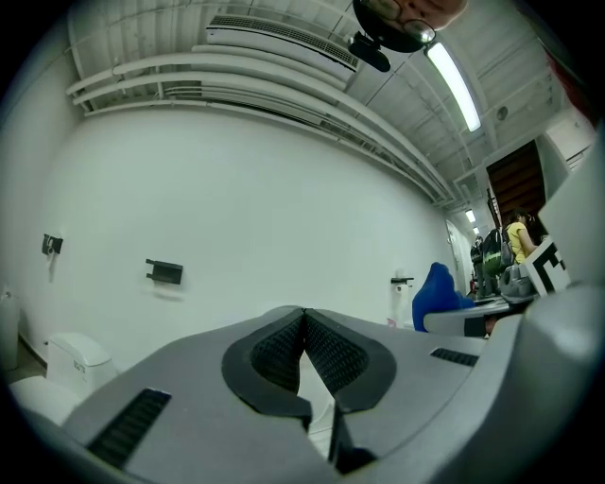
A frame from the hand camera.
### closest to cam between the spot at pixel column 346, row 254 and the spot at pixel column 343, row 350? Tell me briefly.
Closer: the spot at pixel column 343, row 350

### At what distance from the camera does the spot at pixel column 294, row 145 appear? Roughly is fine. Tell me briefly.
It's about 127 cm away.

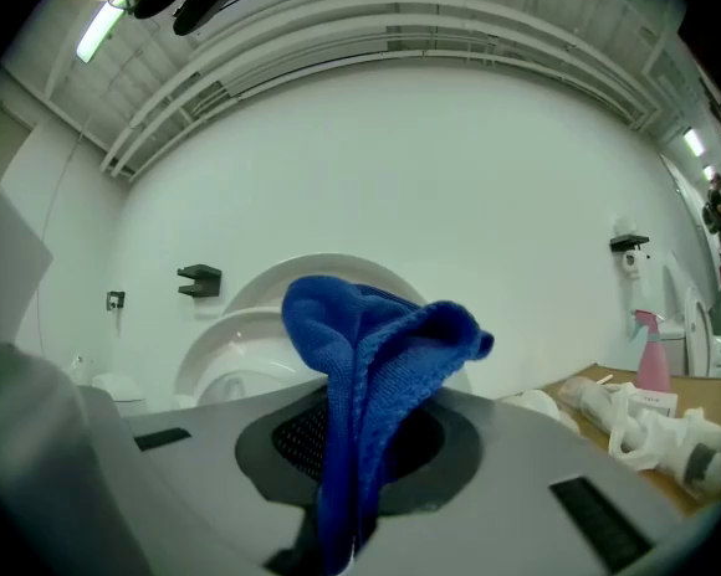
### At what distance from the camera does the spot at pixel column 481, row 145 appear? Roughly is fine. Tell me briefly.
It's about 59 cm away.

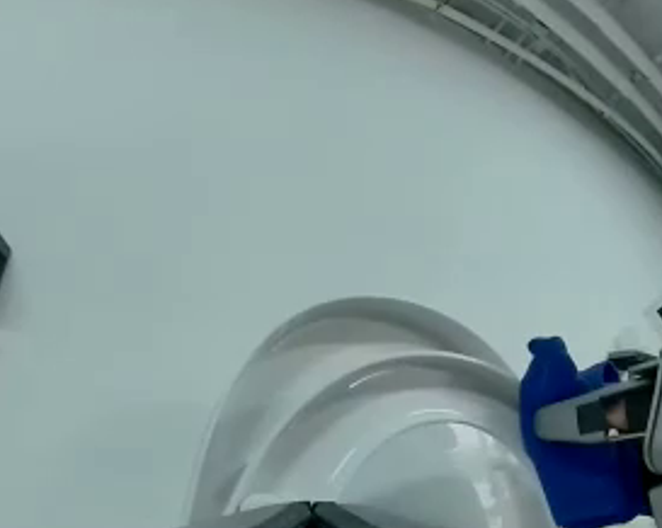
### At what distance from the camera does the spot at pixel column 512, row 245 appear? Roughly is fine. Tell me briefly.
It's about 108 cm away.

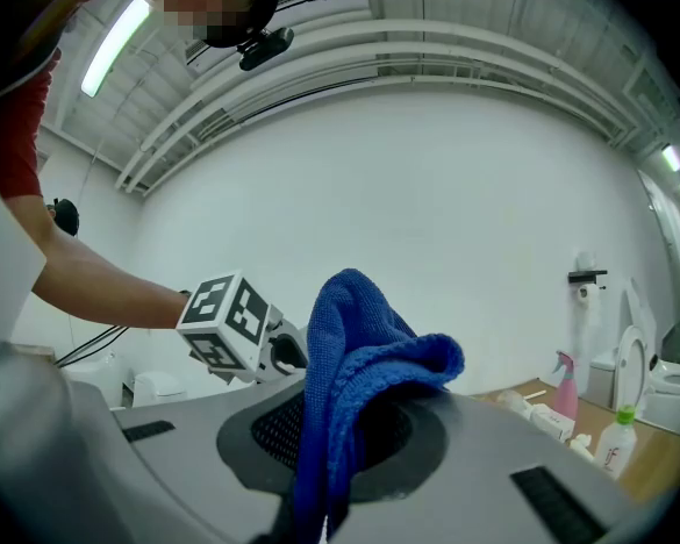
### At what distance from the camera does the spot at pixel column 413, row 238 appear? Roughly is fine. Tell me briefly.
It's about 71 cm away.

